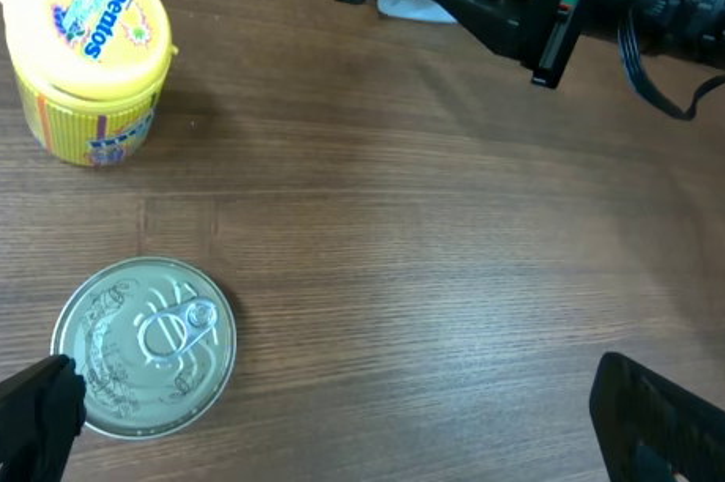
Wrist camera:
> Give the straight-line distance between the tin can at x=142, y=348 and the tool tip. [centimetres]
15 cm
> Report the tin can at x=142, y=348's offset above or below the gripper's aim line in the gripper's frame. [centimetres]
down 8 cm
